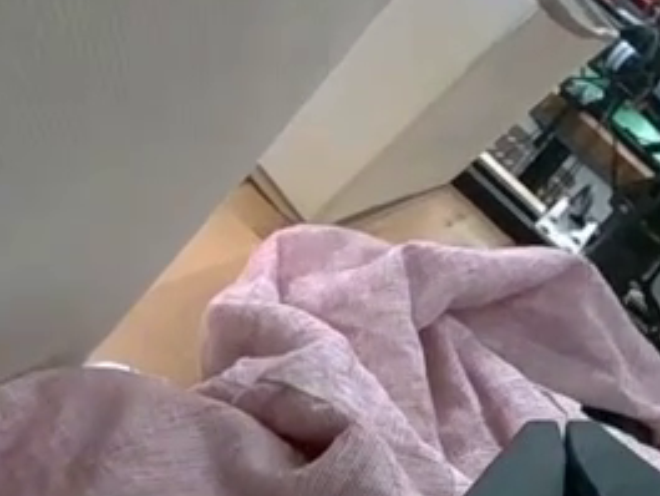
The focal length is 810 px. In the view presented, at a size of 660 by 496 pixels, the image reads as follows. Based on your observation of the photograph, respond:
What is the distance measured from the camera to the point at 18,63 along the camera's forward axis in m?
0.134

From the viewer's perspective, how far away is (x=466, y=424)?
0.313 metres

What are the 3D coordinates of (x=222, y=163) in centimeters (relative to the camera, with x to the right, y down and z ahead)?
(-2.7, -2.2, 22.9)

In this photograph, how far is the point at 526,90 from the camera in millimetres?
565

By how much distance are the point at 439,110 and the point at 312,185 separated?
89 millimetres

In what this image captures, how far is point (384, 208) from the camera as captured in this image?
0.624 metres

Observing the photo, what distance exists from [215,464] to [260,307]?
63 millimetres

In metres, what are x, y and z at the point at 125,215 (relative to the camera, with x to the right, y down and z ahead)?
(-0.048, -0.007, 0.212)

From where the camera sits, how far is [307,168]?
507 millimetres

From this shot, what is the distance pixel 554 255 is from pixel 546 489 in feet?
1.072

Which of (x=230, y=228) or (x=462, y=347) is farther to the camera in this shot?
(x=230, y=228)

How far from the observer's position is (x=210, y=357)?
0.922 feet

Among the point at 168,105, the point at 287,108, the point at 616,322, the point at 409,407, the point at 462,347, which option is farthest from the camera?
the point at 616,322

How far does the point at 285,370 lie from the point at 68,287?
6.1 centimetres

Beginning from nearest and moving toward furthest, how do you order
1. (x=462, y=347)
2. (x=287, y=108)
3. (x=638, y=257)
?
1. (x=287, y=108)
2. (x=462, y=347)
3. (x=638, y=257)

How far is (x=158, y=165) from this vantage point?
19.9 centimetres

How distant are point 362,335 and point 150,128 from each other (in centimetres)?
13.8

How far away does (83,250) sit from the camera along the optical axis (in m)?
0.212

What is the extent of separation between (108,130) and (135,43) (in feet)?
0.083

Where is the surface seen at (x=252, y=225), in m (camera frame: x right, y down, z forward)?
(-0.042, -0.012, 0.486)

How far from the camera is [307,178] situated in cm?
50.9

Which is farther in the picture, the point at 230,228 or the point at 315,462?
the point at 230,228

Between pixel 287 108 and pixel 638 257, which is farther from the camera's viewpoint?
pixel 638 257
